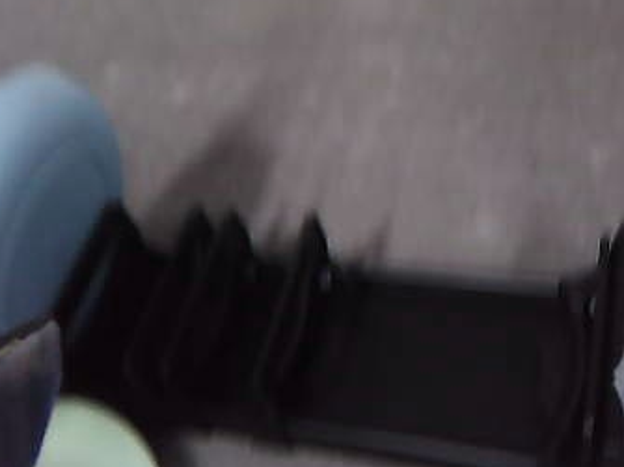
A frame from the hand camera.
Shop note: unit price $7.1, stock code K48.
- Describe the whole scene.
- A black rack with upright dividers sits on a greyish-brown surface, with a blue plate at its left end. A pale green rounded item is partly visible at the bottom left. The picture is blurry, and most of the rack looks empty.
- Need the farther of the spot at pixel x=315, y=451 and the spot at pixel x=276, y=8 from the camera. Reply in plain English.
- the spot at pixel x=276, y=8
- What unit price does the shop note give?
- The unit price is $7.1.
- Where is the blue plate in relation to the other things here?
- The blue plate is at the left end of the black rack.
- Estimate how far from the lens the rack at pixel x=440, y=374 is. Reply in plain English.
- The rack at pixel x=440, y=374 sits about 469 mm away.
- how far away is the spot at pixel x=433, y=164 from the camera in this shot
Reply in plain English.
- 562 mm.
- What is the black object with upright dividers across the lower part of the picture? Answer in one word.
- Rack
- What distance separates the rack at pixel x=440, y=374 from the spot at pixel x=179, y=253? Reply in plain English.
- It's about 161 mm.
